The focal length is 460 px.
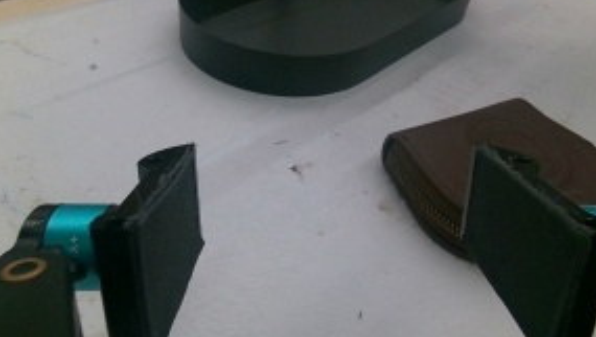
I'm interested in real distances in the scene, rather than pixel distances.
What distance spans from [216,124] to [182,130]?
0.020 meters

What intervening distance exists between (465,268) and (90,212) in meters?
0.177

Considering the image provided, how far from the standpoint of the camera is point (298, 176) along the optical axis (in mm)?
242

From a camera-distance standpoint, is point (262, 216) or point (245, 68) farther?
point (245, 68)

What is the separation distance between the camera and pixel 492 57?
367 millimetres

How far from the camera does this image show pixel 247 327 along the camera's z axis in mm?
179

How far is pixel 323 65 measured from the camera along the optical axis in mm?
283

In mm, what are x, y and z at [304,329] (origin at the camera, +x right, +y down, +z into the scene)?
(2, 64, 181)

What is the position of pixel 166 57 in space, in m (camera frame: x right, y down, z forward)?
(-0.091, -0.076, 0.312)

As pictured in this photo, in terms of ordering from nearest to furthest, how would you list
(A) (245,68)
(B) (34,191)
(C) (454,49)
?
(B) (34,191)
(A) (245,68)
(C) (454,49)

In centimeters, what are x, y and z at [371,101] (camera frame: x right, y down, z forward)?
(4.8, -4.4, 30.2)

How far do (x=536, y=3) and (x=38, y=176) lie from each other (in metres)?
0.475

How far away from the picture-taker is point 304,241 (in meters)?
0.212

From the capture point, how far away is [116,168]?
0.233 m

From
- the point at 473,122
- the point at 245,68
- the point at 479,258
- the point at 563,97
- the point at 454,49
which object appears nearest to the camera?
the point at 479,258

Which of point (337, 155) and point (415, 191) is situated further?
point (337, 155)

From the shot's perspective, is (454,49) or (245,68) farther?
(454,49)

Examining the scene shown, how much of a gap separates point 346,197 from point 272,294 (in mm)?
68

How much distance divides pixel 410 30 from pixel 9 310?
325 millimetres

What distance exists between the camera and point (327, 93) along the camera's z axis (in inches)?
11.81

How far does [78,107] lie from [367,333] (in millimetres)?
204

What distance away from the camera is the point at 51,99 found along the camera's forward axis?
267 mm

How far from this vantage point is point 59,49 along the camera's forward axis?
306 mm
